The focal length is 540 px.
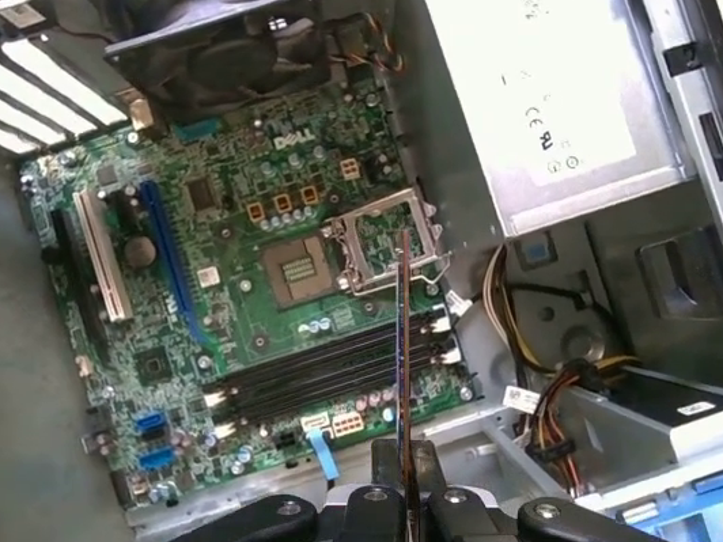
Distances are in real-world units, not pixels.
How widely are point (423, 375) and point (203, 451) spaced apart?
0.502ft

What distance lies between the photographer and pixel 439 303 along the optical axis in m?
0.353

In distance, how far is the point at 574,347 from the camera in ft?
1.186

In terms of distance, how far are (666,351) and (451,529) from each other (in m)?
0.248

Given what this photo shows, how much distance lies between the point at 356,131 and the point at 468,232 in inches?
5.02

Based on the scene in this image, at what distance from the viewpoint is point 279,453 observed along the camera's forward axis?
0.348 metres

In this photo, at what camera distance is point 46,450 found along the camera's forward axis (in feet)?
0.983

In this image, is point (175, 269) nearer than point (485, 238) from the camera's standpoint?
No

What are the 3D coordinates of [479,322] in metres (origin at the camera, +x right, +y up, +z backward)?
(0.079, -0.035, -0.361)

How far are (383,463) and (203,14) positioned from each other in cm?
18.7

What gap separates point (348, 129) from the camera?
0.359 meters

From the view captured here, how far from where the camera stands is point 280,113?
0.360m

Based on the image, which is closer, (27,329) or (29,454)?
(29,454)

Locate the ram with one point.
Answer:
[400, 345]

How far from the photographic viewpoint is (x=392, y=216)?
0.356 m

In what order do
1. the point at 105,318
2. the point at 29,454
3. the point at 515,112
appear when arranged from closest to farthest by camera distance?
the point at 515,112 < the point at 29,454 < the point at 105,318

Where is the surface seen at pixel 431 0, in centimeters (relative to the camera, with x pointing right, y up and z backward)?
(2.8, 10.8, -21.8)

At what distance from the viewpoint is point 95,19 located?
0.232 m
